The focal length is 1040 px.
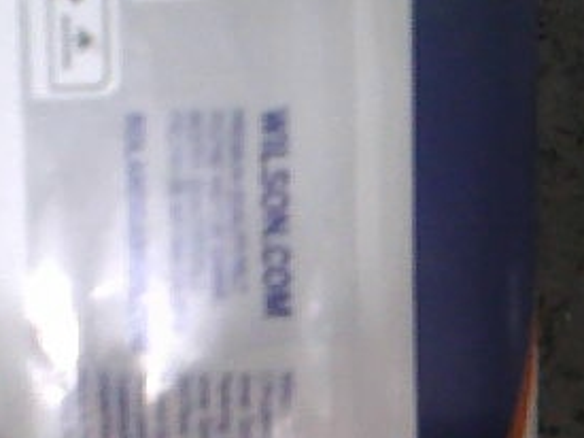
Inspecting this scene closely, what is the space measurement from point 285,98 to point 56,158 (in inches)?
0.91

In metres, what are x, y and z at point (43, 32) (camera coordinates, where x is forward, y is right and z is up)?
(0.100, -0.024, 0.018)

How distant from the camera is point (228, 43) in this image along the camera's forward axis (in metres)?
0.10

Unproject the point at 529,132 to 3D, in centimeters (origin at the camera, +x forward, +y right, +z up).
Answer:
(11.9, 2.6, 0.9)

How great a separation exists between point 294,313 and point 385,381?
1.2 cm

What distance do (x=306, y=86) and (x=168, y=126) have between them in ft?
0.04

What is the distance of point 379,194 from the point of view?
4.02 inches

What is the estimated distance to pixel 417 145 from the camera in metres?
0.10

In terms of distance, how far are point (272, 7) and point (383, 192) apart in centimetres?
2.1

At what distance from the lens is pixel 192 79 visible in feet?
0.32

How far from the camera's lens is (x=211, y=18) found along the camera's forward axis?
98 mm

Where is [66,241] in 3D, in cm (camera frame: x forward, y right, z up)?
(10.1, -2.2, -0.2)

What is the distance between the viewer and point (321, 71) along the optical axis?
0.10 m

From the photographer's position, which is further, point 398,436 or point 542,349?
point 542,349

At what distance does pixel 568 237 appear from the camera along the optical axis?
163mm

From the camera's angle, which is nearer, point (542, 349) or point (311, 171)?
point (311, 171)

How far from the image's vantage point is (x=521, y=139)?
0.382 feet

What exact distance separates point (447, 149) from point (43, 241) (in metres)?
0.04

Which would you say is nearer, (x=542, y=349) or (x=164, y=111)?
(x=164, y=111)

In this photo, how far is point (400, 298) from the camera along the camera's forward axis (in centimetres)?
10.4

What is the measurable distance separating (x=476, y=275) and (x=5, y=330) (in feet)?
0.16
